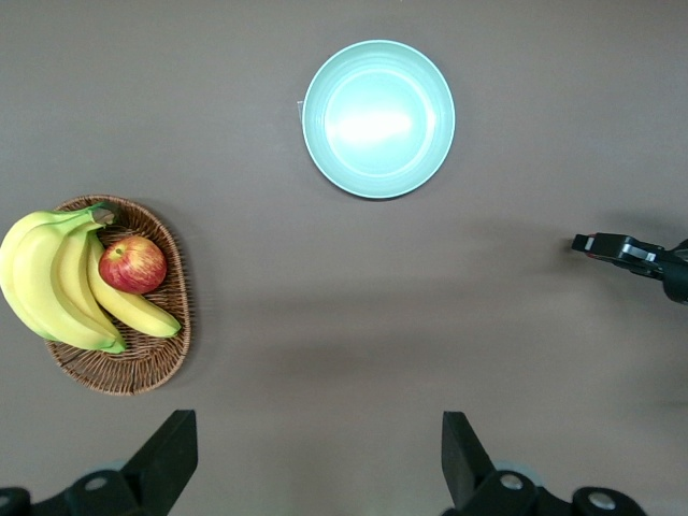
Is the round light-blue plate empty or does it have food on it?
The plate is empty.
Taking 50 inches as the threshold, is the fruit basket at column 141, row 367 beyond it from the camera? (yes/no)
no
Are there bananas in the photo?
Yes, there are.
Estimate the true distance between the fruit basket at column 141, row 367 and the spot at column 543, row 315. Round it.
23 inches
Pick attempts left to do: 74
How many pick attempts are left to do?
74 pick attempts
what is distance of the table at column 355, row 312 to the camera
Round it.
23 inches
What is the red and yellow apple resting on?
The apple is resting on the bananas in the wicker basket.
Tell me how far into the scene the spot at column 3, row 354 sits, measured from the camera. Round it.
24 inches
